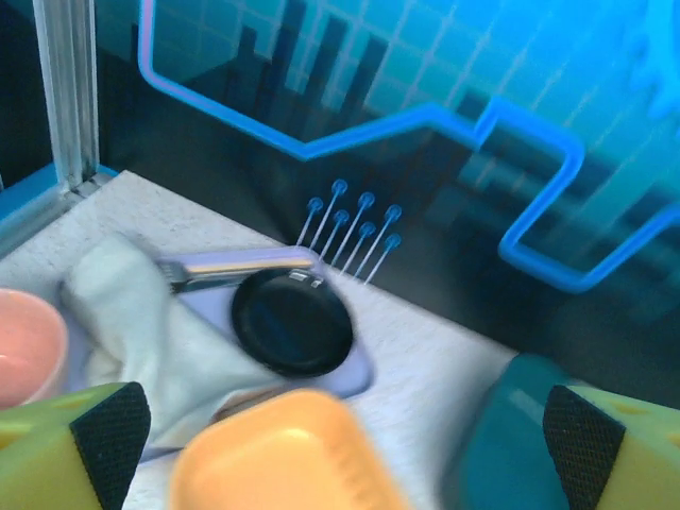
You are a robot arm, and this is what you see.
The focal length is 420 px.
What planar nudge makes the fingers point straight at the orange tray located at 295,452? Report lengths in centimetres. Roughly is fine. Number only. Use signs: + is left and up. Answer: (5, -28)
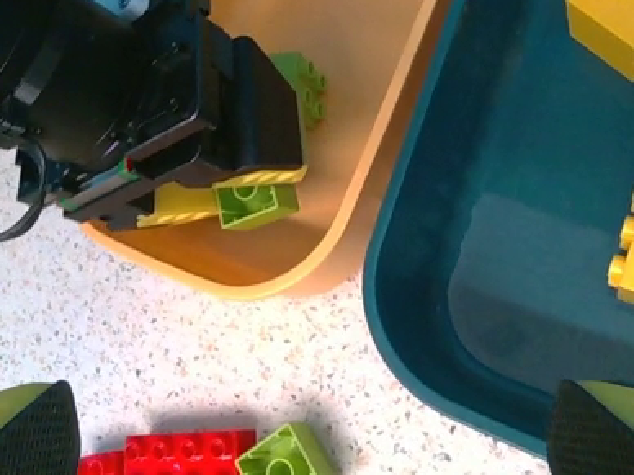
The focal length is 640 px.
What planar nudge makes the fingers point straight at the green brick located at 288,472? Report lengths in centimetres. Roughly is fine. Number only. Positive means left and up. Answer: (1, -17)
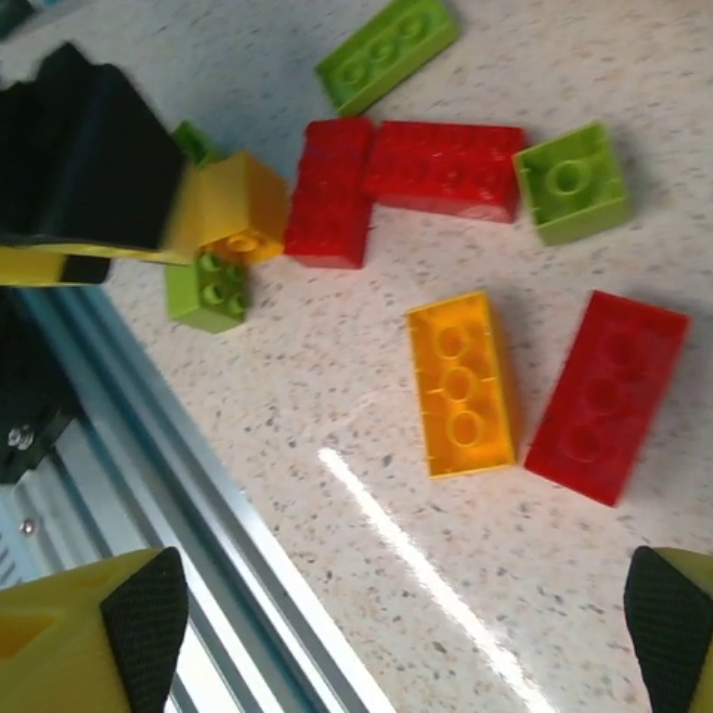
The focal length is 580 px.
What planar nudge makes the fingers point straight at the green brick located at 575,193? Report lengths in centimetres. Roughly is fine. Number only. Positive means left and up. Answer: (-6, 4)
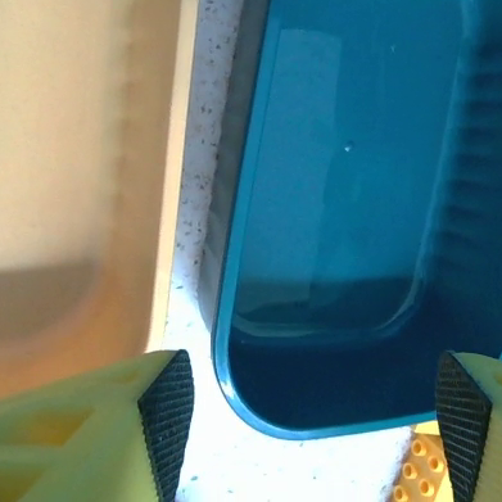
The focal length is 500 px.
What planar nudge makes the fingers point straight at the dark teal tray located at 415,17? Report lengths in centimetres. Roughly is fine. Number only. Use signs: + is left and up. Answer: (-5, 4)
